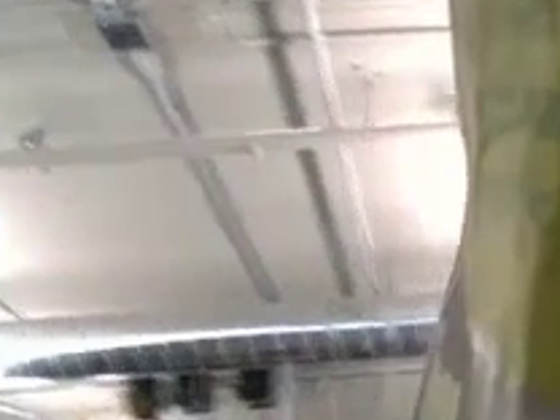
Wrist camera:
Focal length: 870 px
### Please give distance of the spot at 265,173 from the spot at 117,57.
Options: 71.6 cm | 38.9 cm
71.6 cm

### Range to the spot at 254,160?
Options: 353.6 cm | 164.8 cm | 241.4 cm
353.6 cm

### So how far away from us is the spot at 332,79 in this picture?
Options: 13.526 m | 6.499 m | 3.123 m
3.123 m

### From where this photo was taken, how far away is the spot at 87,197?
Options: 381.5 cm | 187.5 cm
381.5 cm

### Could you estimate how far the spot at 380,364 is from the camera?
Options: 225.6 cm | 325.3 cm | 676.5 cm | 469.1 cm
469.1 cm

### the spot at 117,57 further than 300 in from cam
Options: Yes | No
No

